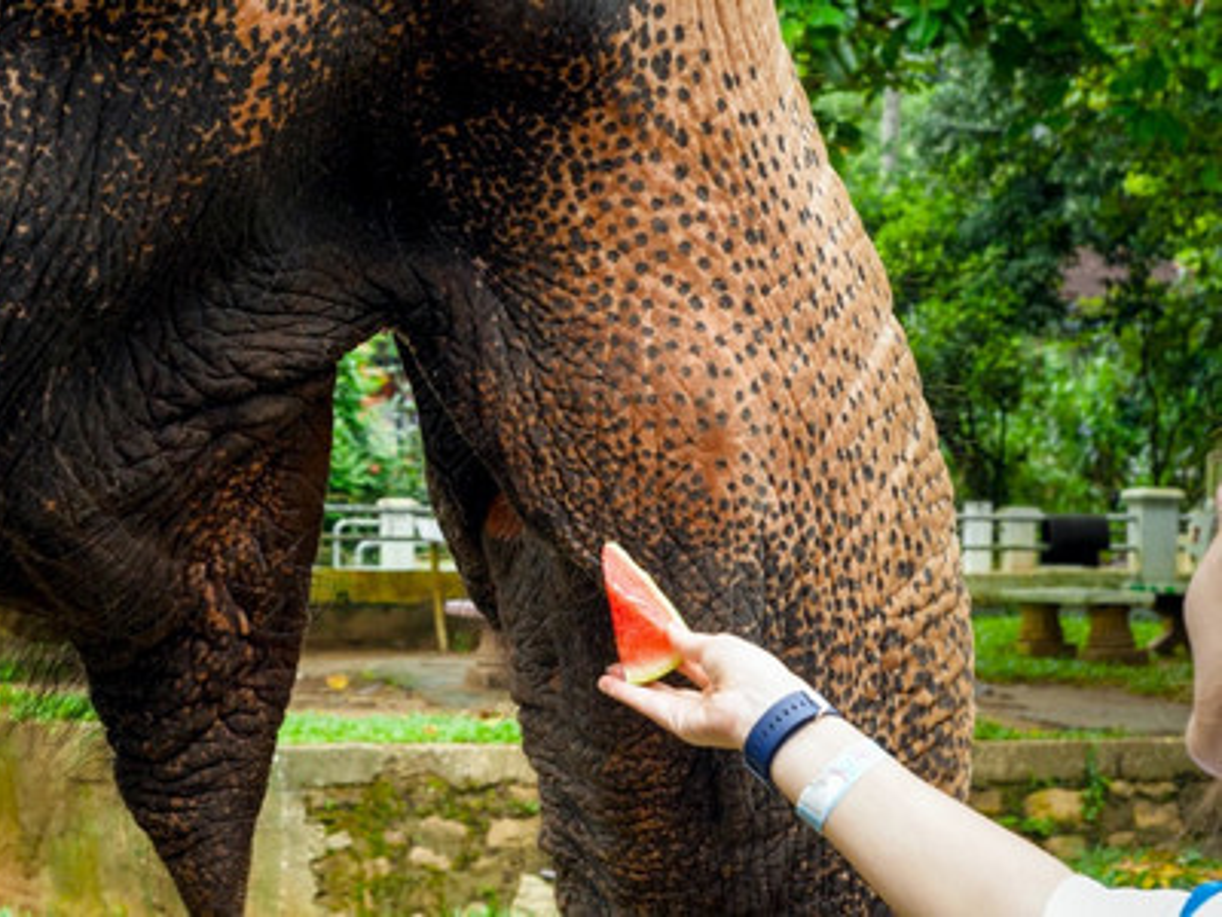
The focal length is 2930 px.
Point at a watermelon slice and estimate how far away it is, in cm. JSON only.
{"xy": [640, 618], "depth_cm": 226.6}
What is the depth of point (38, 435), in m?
2.31
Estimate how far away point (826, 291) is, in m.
2.30
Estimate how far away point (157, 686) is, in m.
2.40
